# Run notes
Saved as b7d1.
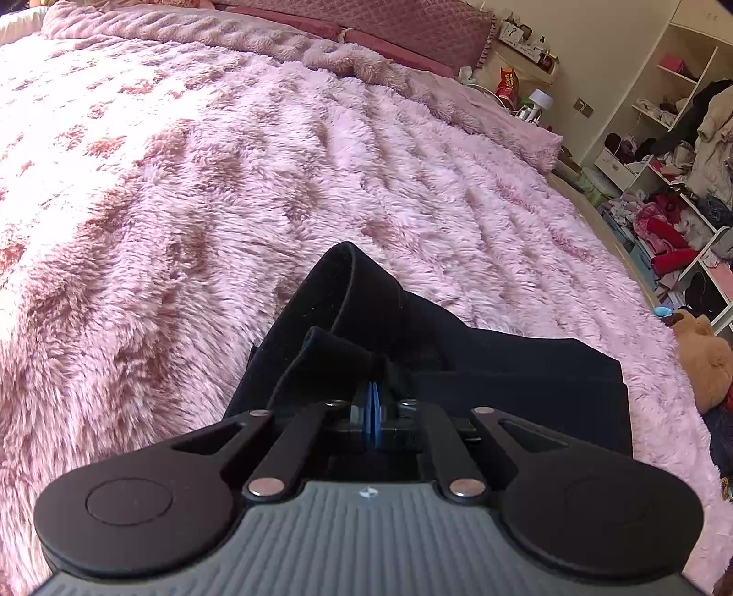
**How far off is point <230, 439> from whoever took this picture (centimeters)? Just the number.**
7.6

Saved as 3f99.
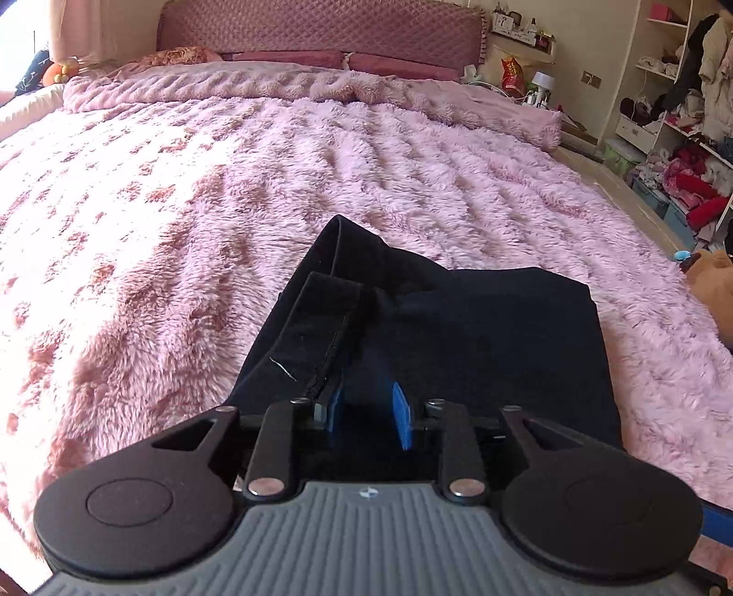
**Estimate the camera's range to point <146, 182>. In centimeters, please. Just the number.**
35.6

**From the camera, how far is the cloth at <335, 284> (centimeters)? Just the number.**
21.5

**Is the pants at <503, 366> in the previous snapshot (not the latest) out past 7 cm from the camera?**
yes

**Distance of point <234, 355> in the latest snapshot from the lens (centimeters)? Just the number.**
21.1

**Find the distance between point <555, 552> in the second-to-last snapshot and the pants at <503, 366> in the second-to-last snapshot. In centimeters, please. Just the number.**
15.3

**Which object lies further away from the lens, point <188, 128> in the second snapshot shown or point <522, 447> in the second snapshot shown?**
point <188, 128> in the second snapshot shown

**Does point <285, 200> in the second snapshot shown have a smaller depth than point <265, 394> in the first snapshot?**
no

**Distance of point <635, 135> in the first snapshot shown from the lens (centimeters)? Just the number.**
174.0

